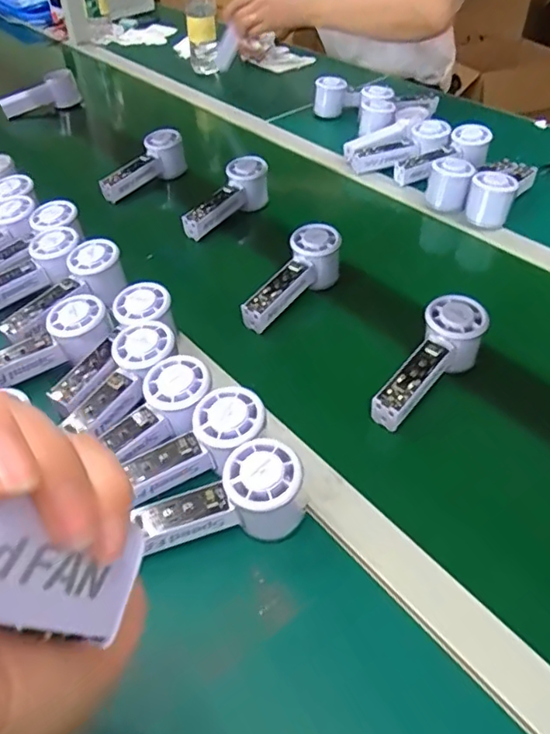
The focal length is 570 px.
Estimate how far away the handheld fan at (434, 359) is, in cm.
55.0
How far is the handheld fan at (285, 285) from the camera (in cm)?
65.5
